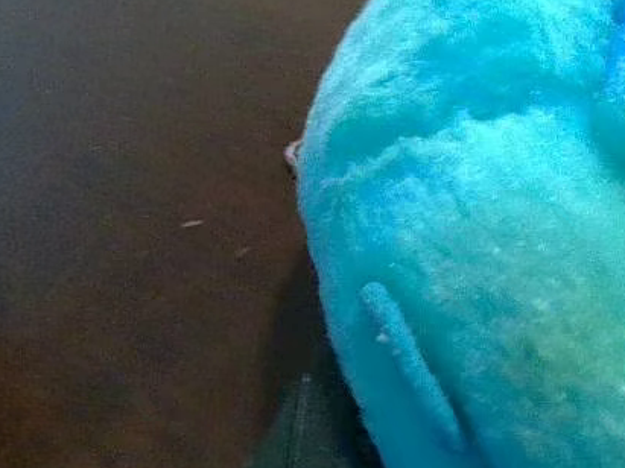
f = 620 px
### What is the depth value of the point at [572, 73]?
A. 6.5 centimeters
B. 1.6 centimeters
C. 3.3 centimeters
A. 6.5 centimeters

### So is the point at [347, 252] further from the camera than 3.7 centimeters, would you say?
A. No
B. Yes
B. Yes

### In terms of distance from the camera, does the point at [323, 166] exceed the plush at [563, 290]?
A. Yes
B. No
A. Yes

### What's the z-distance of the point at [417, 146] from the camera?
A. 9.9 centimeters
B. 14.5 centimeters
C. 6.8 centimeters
C. 6.8 centimeters

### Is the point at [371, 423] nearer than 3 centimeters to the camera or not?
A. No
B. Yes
A. No

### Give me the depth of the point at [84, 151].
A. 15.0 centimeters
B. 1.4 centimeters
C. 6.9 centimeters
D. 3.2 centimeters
A. 15.0 centimeters

